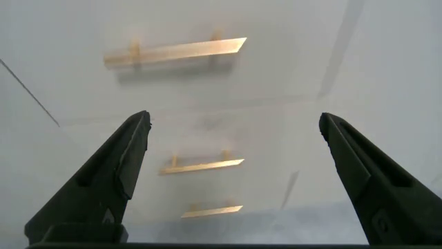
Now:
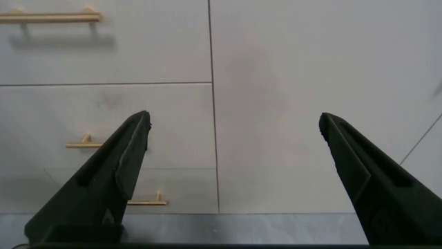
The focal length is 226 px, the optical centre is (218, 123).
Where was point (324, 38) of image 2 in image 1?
out of view
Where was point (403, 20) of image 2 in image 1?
out of view
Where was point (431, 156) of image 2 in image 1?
out of view
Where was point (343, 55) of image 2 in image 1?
out of view
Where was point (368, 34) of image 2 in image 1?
out of view
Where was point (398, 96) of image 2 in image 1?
out of view
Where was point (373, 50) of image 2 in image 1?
out of view
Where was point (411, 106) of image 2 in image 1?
out of view
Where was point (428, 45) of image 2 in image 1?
out of view
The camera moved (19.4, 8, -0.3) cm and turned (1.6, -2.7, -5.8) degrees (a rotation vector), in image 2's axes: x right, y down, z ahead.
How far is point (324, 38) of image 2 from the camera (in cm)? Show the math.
Match in image 1: out of view, so can't triangulate
Depth ≈ 28.2 cm
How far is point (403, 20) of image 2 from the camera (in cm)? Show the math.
Match in image 1: out of view, so can't triangulate
Depth ≈ 26.2 cm
